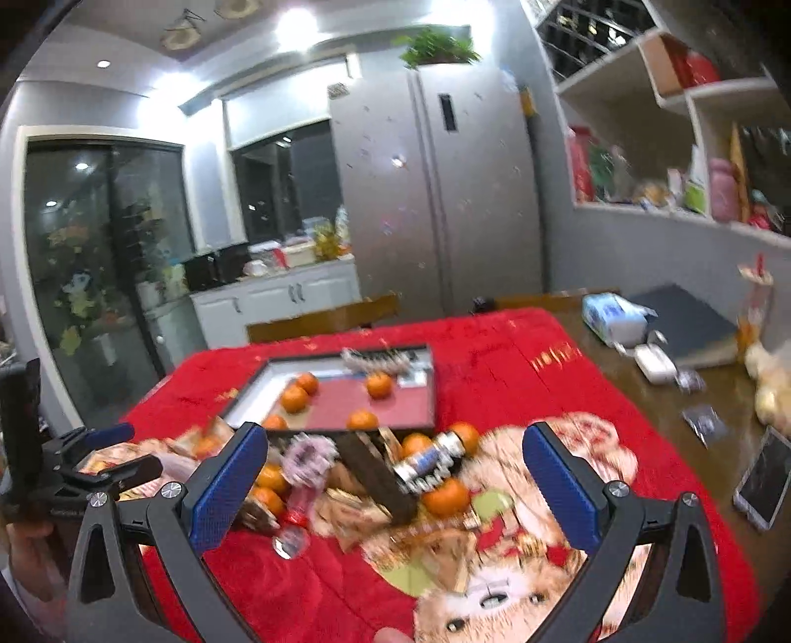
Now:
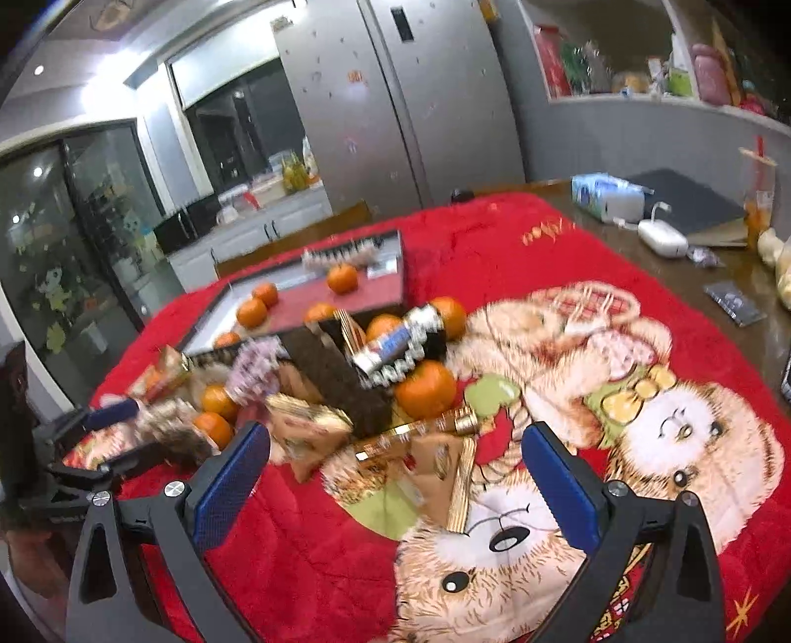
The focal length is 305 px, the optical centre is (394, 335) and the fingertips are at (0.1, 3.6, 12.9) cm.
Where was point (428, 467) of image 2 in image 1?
[446, 552]
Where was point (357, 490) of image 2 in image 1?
[389, 562]
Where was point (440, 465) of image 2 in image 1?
[454, 551]
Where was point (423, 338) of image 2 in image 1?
[449, 461]
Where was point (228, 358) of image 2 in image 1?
[282, 445]
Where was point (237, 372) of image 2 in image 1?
[290, 459]
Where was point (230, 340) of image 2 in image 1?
[278, 424]
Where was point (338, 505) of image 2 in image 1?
[374, 570]
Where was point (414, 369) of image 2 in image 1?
[441, 485]
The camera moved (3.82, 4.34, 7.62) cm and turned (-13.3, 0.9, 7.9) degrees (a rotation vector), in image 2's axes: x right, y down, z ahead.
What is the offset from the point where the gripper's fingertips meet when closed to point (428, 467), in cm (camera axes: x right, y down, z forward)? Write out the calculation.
Same point in image 1: (446, 552)
Lens distortion: too large to triangulate
Estimated depth ≈ 13.9 cm
Right of the camera ≈ 1.7 cm
Down from the camera ≈ 6.4 cm
Offset = (right, down, depth) - fingertips = (1.7, 6.4, 13.9) - (0.1, 3.6, 12.9) = (1.6, 2.8, 1.0) cm
Is that point where the fingertips would close? no
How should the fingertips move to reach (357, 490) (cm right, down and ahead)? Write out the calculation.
Same point in image 1: (389, 562)
Lens distortion: too large to triangulate
Estimated depth ≈ 17.1 cm
Right of the camera ≈ -2.3 cm
Down from the camera ≈ 9.6 cm
Offset = (right, down, depth) - fingertips = (-2.3, 9.6, 17.1) - (0.1, 3.6, 12.9) = (-2.4, 6.0, 4.2) cm
Is that point where the fingertips would close? no
